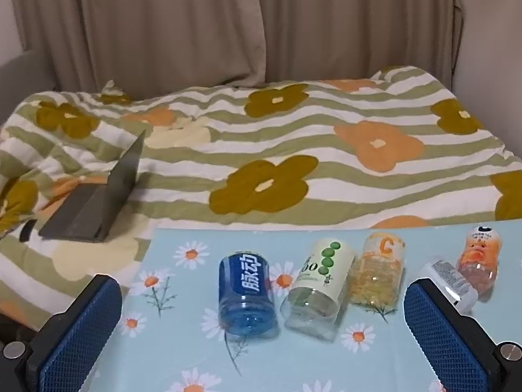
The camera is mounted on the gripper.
Please say which way the laptop must be moved horizontally for it to be centred in this photo. right
With respect to the laptop, where is the plastic bottle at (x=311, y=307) in depth from the camera: farther or closer? closer
one word, left or right: which side of the plastic bottle is the laptop on in the picture? left
